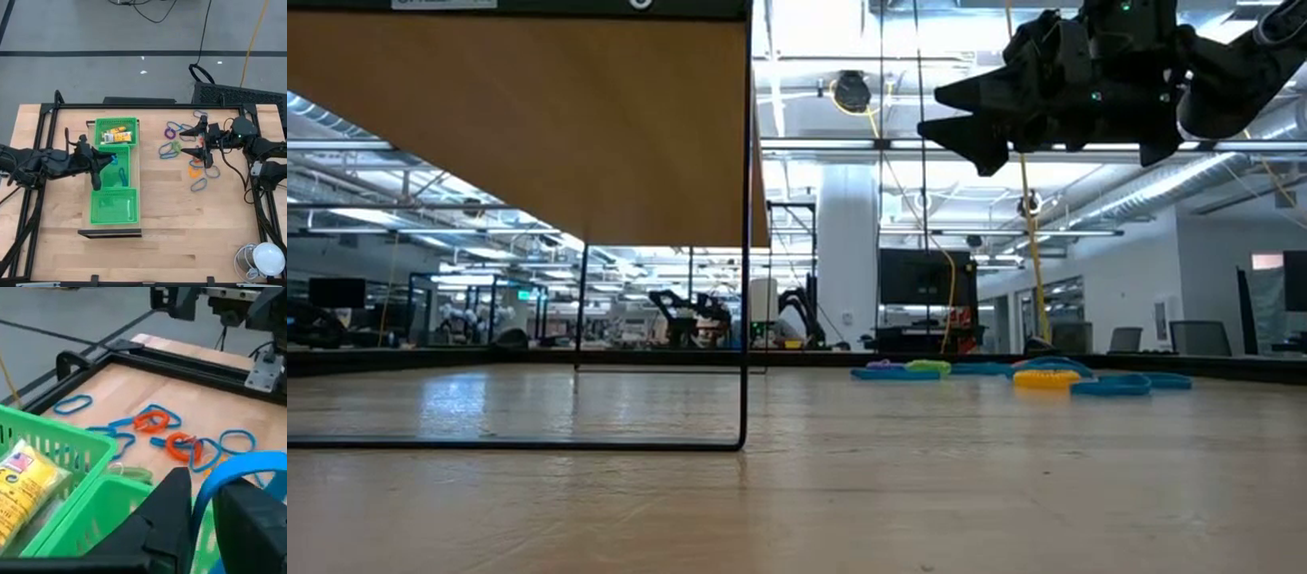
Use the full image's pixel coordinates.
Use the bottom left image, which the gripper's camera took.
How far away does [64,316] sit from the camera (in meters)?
3.380

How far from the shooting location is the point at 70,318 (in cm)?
333.5

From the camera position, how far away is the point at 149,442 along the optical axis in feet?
1.770

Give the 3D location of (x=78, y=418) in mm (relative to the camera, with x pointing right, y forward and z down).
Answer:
(-102, 587, -20)

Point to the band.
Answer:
(233, 470)

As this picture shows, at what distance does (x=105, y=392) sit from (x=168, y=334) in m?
2.598

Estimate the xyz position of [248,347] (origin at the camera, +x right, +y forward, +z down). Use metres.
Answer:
(0.860, 2.883, -0.677)

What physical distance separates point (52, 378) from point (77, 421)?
196.0 centimetres

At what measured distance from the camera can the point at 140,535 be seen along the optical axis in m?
0.065

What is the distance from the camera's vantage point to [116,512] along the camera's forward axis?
0.190 metres

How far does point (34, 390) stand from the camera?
7.629 feet

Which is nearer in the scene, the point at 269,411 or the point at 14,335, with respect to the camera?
the point at 269,411

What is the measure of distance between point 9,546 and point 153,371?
58.2cm

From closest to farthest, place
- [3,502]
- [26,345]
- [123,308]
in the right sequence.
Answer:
[3,502], [26,345], [123,308]

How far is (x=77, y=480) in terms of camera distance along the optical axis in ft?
0.734

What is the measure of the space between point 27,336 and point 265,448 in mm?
2826

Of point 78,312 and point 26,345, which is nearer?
point 26,345

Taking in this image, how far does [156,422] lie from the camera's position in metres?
0.578
